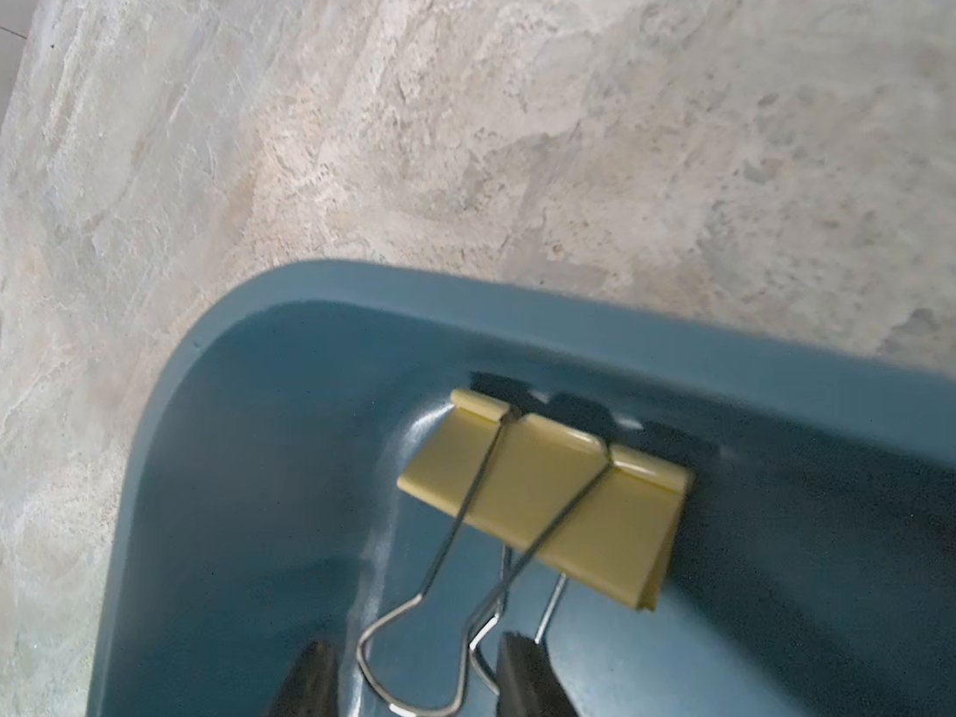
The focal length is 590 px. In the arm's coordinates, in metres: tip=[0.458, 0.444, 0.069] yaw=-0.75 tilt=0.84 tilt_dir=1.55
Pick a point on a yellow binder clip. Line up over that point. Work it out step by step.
Yellow binder clip: pixel (555, 510)
Going straight down, the gripper lands at: (525, 602)
Error right in the image ≈ 0.013 m
Error up in the image ≈ 0.021 m
Image right, in the arm's axes = (cos(yaw), sin(yaw)) = (cos(-0.75), sin(-0.75)) = (0.732, -0.682)
Image up, in the arm's axes = (-sin(yaw), cos(yaw)) = (0.682, 0.732)
Move = error right * image right + error up * image up = 0.013 * (0.732, -0.682) + 0.021 * (0.682, 0.732) = (0.024, 0.007) m
Target = tip + move = (0.458, 0.444) + (0.024, 0.007) = (0.482, 0.451) m
Length of the move = sqrt(0.024^2 + 0.007^2) = 0.025 m
Lined up before the move (within 0.02 m)? 0.025 >= 0.02, so no
